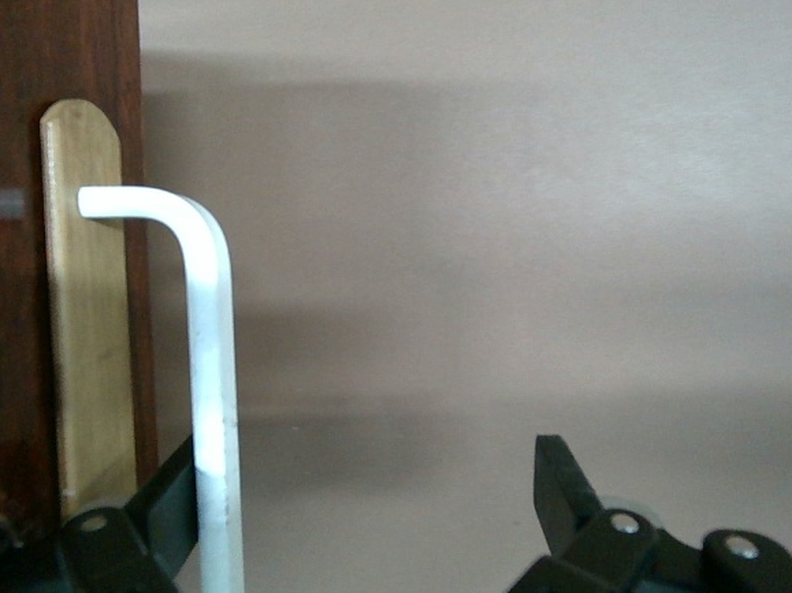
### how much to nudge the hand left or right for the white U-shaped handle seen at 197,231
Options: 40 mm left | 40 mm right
40 mm left

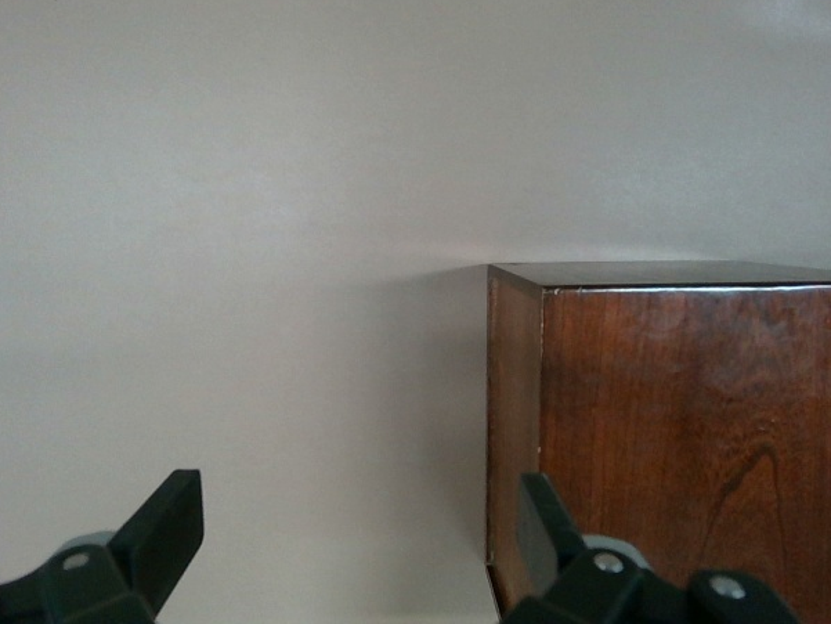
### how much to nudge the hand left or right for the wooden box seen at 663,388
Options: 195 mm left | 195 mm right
195 mm right

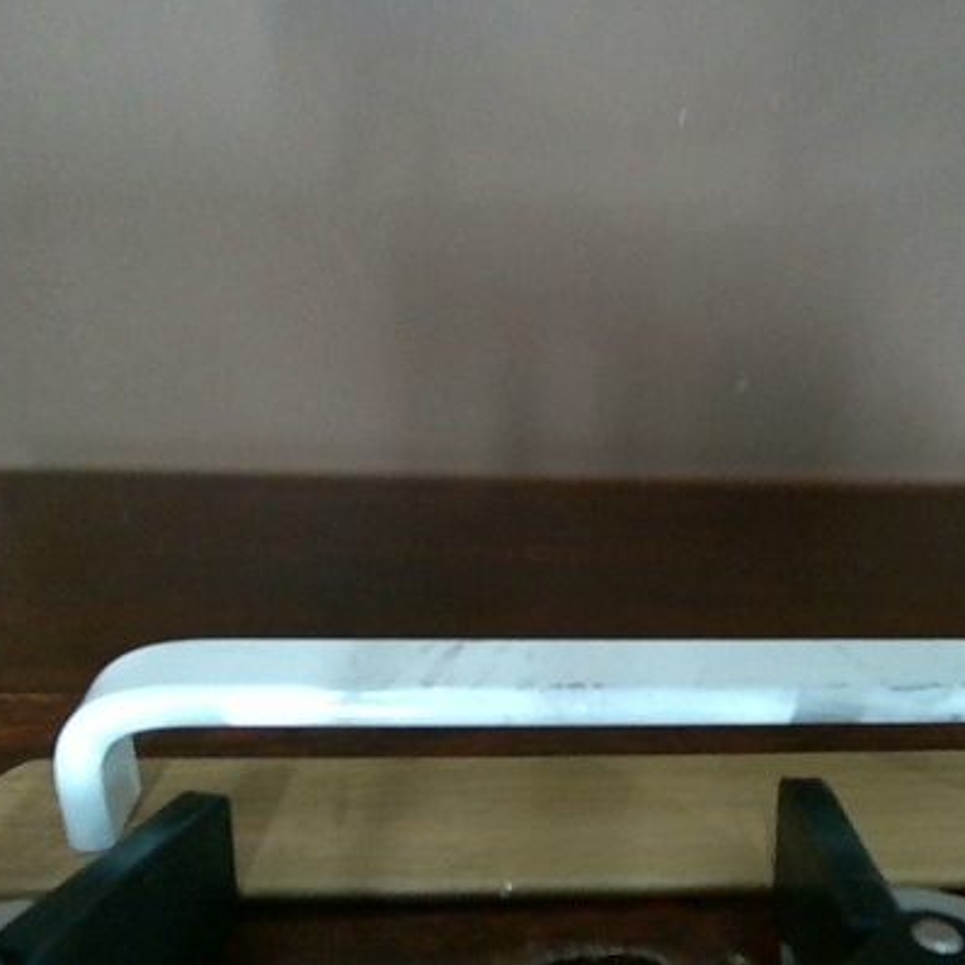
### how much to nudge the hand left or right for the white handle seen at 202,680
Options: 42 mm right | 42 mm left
42 mm left

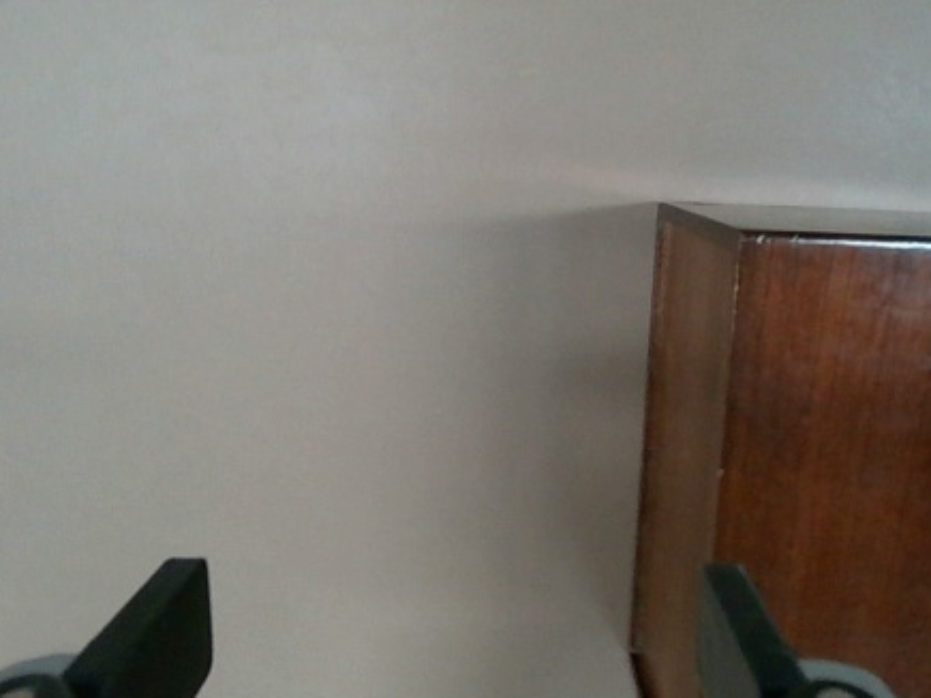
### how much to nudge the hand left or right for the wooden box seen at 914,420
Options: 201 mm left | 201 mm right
201 mm right

